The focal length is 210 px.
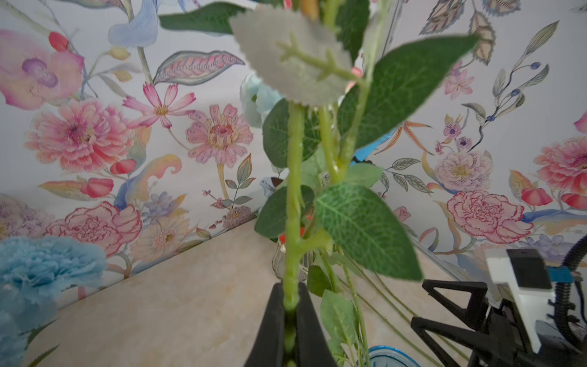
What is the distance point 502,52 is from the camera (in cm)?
42.5

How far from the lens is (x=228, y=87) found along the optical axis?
41.2cm

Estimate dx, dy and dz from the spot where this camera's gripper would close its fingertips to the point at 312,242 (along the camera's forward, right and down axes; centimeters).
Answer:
(-1.6, 0.8, -2.7)

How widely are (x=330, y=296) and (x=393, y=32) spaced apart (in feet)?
2.178

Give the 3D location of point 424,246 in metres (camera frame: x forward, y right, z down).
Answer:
(0.686, 0.445, 0.212)

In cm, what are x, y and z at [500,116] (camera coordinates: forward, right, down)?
(45.4, 46.4, -13.0)

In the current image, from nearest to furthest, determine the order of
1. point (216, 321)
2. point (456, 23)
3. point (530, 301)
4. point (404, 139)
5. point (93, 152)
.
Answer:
point (530, 301), point (93, 152), point (216, 321), point (456, 23), point (404, 139)

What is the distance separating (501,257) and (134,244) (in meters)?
0.627

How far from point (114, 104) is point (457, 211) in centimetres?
81.1

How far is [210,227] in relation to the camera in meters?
0.569

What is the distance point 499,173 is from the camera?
48.4 cm

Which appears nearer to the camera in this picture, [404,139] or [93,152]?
[93,152]

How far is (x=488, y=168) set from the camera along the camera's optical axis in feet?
1.635

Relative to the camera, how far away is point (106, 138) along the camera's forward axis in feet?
1.105

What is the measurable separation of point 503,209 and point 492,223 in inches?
1.71

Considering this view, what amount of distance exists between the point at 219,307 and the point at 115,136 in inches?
14.81

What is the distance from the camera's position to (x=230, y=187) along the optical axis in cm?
54.0

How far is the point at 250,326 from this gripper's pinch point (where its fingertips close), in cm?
42.4

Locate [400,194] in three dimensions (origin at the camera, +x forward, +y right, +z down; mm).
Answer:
(701, 375, 50)

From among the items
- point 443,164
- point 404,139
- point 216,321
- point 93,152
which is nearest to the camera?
point 93,152

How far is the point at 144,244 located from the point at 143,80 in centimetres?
34.0

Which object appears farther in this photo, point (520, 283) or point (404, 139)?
point (404, 139)

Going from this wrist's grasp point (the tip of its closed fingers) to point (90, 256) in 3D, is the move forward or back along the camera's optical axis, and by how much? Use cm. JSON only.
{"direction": "forward", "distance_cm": 8.9}

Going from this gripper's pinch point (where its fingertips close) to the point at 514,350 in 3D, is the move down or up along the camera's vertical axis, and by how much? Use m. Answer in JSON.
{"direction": "down", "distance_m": 0.112}

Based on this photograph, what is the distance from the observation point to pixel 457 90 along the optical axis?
0.502m

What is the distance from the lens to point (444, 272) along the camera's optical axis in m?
0.565

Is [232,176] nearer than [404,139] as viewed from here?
Yes
